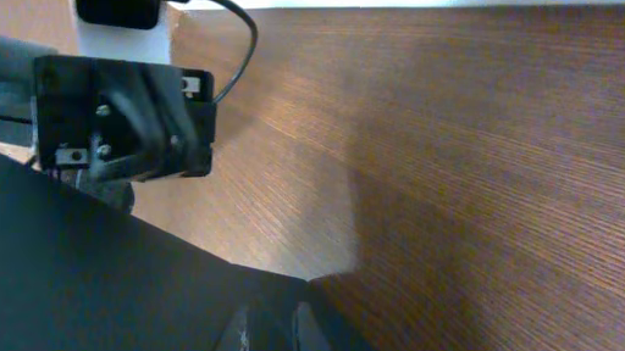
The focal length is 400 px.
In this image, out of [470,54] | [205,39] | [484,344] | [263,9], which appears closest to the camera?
[484,344]

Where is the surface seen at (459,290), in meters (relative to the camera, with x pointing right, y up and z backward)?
(0.091, -0.072, -0.254)

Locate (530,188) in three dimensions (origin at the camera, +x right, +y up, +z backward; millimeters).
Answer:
(127, -8, -243)

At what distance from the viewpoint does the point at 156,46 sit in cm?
21.9

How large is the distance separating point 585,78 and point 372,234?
16.7 cm

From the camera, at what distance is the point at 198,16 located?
781 millimetres

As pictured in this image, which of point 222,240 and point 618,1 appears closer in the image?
point 618,1

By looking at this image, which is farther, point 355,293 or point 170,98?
point 355,293

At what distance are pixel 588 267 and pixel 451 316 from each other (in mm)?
79

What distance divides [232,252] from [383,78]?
250mm

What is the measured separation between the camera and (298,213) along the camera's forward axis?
0.38 meters

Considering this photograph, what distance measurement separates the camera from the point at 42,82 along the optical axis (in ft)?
0.63

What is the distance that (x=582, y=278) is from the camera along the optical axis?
8.34 inches

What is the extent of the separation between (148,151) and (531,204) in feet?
0.70

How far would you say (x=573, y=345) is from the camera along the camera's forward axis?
20.6cm

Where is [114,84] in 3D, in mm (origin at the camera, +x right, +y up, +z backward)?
(-98, 45, -187)

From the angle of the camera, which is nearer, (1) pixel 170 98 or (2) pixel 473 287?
(1) pixel 170 98

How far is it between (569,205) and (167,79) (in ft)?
0.74

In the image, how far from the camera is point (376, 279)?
29.9cm

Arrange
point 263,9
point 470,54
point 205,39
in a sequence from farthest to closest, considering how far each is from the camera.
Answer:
point 205,39 → point 263,9 → point 470,54

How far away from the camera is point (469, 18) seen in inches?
12.23

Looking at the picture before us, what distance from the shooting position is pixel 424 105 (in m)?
0.32

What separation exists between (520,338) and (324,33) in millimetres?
345
